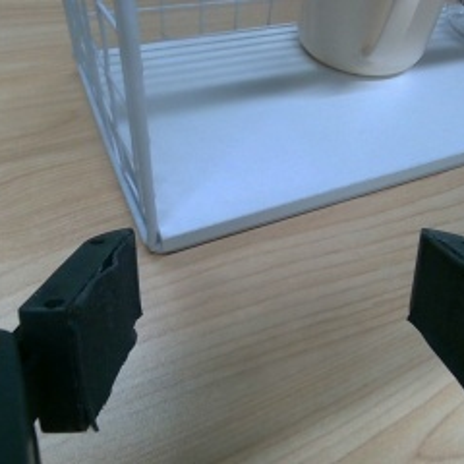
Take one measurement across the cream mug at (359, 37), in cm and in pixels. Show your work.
Physical size ≈ 7.6 cm
Endpoints: (300, 37), (428, 37)
Apparent size = 428 - 300 = 128 px
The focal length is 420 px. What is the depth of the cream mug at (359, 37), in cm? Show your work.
Depth = focal length × physical size / apparent size = 420 × 7.6 / 128 = 24.9 cm
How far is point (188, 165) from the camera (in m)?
0.206
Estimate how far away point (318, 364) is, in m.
0.164
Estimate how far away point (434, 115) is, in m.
0.247
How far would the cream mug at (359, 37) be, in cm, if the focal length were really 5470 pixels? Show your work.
Depth = focal length × physical size / apparent size = 5470 × 7.6 / 128 = 324.8 cm
